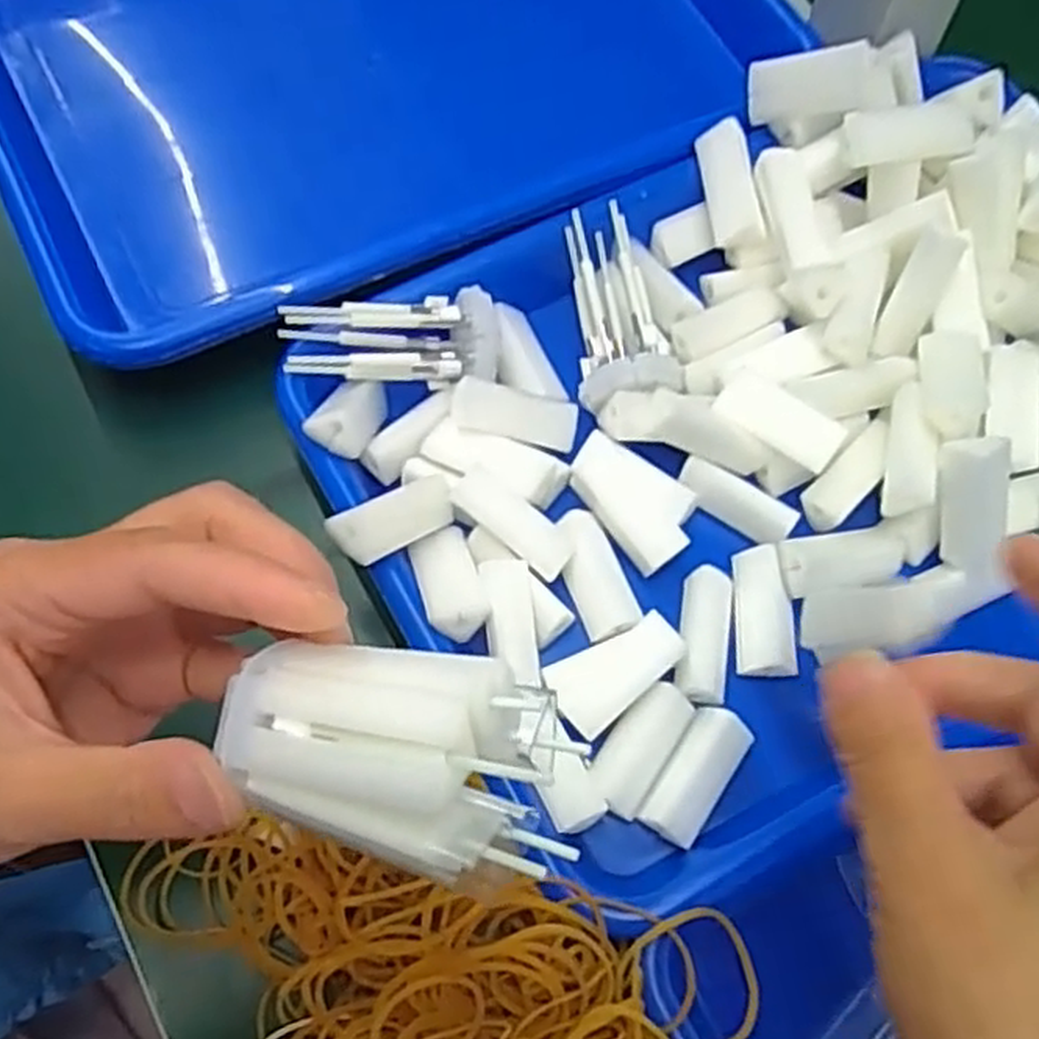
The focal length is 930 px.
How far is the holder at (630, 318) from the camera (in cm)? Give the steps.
Endpoints: (577, 210), (625, 391)
True span ≈ 7.0 cm
Apparent span = √((625 - 577)² + (391 - 210)²) = 187 px
Depth = focal length · true span / apparent span = 930 · 7.0 / 187 = 34.8 cm
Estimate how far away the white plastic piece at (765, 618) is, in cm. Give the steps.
Endpoints: (758, 545), (767, 677)
True span ≈ 4.7 cm
Apparent span = √((767 - 758)² + (677 - 545)²) = 132 px
Depth = focal length · true span / apparent span = 930 · 4.7 / 132 = 33.1 cm
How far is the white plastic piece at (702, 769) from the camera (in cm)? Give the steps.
Endpoints: (734, 713), (660, 837)
True span ≈ 4.8 cm
Apparent span = √((734 - 660)² + (837 - 713)²) = 144 px
Depth = focal length · true span / apparent span = 930 · 4.8 / 144 = 31.0 cm
